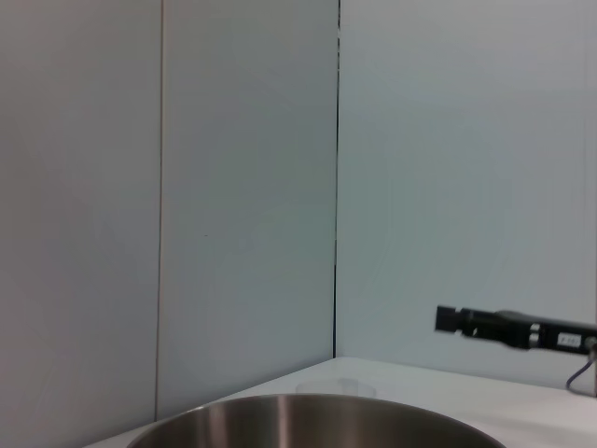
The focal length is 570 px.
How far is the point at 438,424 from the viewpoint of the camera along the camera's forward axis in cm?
37.4

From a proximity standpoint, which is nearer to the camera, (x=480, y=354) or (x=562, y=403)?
(x=562, y=403)

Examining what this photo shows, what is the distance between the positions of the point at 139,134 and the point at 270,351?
0.37m

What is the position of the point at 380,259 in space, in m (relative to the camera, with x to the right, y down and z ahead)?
(0.144, 0.055, 0.932)

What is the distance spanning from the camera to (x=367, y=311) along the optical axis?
94.2 cm

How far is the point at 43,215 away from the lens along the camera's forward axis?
0.52 metres

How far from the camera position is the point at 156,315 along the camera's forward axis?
641mm

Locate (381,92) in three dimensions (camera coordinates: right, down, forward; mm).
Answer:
(146, -219, 934)

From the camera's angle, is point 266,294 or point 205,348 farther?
point 266,294

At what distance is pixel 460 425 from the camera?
362 millimetres

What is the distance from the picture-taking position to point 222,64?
0.72 m

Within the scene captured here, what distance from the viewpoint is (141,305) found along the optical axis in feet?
2.04

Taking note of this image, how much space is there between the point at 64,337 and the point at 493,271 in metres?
0.59

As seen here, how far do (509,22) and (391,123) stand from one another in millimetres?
221

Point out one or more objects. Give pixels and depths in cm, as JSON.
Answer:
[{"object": "bowl", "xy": [317, 420], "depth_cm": 41.0}]

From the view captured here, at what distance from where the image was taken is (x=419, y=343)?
2.942 ft

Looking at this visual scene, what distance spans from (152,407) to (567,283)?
56.8 cm

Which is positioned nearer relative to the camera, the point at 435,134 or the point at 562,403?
the point at 562,403
